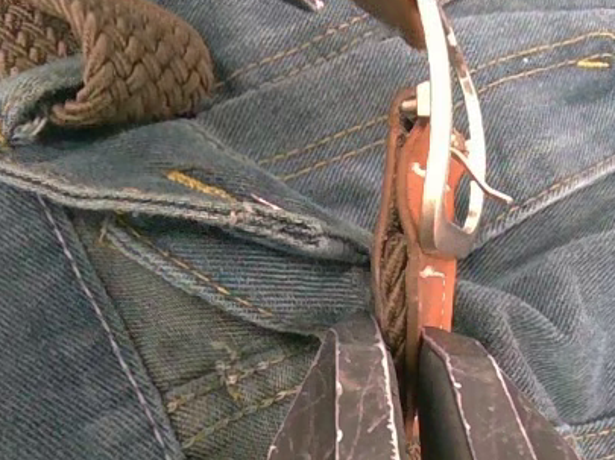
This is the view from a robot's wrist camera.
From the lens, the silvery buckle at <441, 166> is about 3.5 inches away.
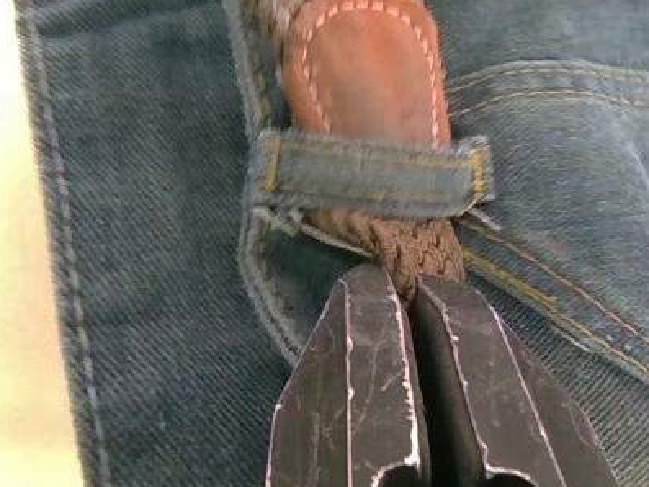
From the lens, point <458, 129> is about 4.8 inches away.
